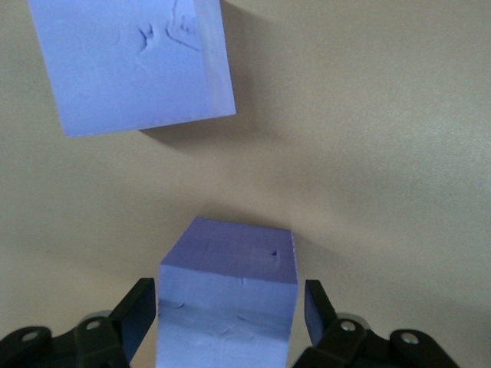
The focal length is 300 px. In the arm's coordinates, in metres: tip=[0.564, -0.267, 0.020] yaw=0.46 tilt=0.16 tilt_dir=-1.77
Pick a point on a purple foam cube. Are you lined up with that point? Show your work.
Purple foam cube: at (133, 64)
Spot straight below the gripper: (229, 299)
Gap right in the image ≈ -0.025 m
Gap up in the image ≈ 0.117 m
Image right, in the arm's axes = (cos(yaw), sin(yaw)) = (cos(0.46), sin(0.46)) = (0.896, 0.444)
Image up, in the arm's axes = (-sin(yaw), cos(yaw)) = (-0.444, 0.896)
Move = gap right × image right + gap up × image up = -0.025 × (0.896, 0.444) + 0.117 × (-0.444, 0.896) = (-0.074, 0.094) m
Goal = tip + move = (0.564, -0.267) + (-0.074, 0.094) = (0.490, -0.173) m
Distance to move = √((-0.074)² + 0.094²) = 0.120 m
Lined up (within 0.02 m)? 0.120 ≥ 0.02, so no
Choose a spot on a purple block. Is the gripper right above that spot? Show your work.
Purple block: at (229, 285)
Spot straight below the gripper: (229, 299)
Gap right in the image ≈ 0.006 m
Gap up in the image ≈ 0.028 m
Image right, in the arm's axes = (cos(yaw), sin(yaw)) = (cos(0.46), sin(0.46)) = (0.896, 0.444)
Image up, in the arm's axes = (-sin(yaw), cos(yaw)) = (-0.444, 0.896)
Move = gap right × image right + gap up × image up = 0.006 × (0.896, 0.444) + 0.028 × (-0.444, 0.896) = (-0.007, 0.028) m
Goal = tip + move = (0.564, -0.267) + (-0.007, 0.028) = (0.557, -0.239) m
Distance to move = √((-0.007)² + 0.028²) = 0.029 m
Lined up (within 0.02 m)? 0.029 ≥ 0.02, so no
